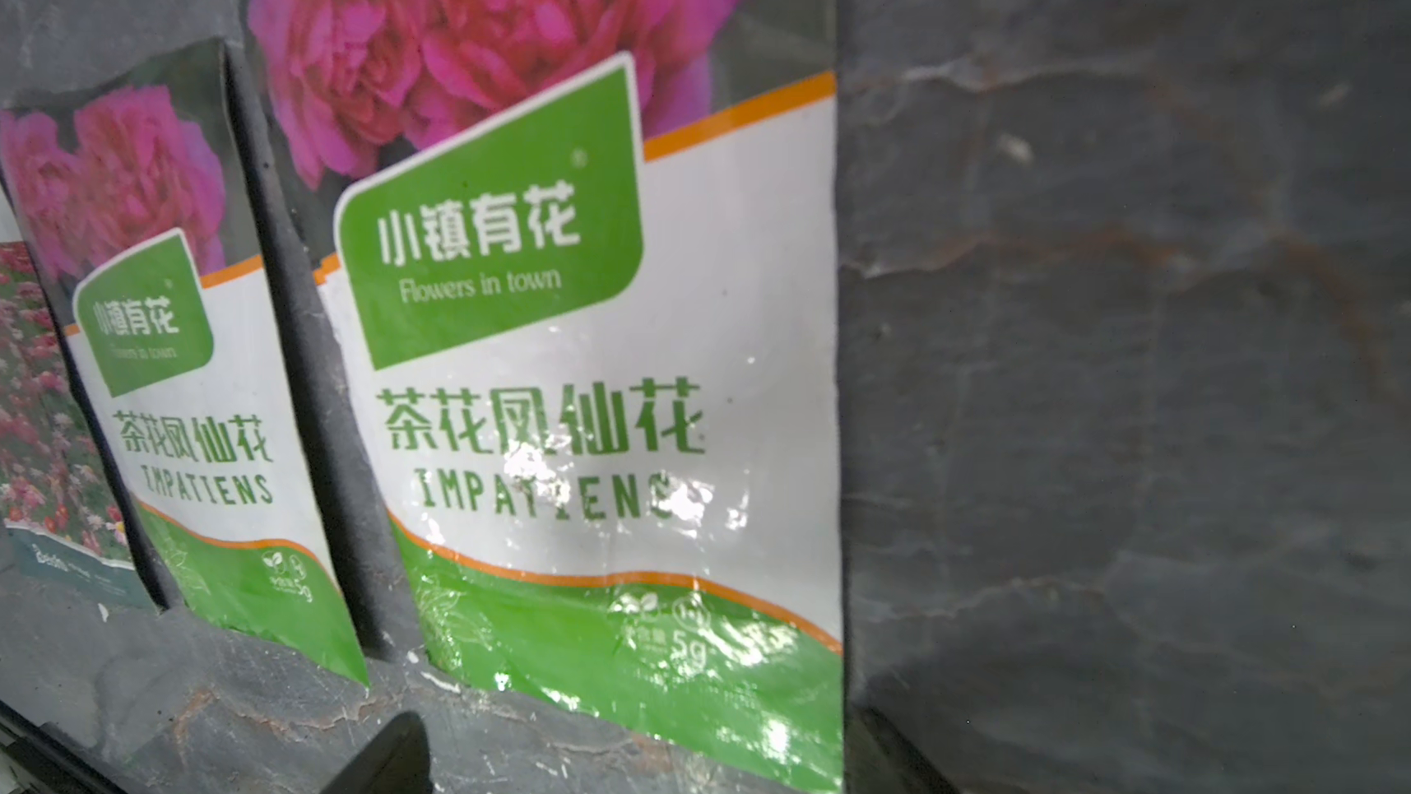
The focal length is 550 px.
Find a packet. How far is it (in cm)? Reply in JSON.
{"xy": [122, 162], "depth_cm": 12.9}
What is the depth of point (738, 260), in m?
0.081
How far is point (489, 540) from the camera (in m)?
0.117
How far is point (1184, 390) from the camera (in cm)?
6.5
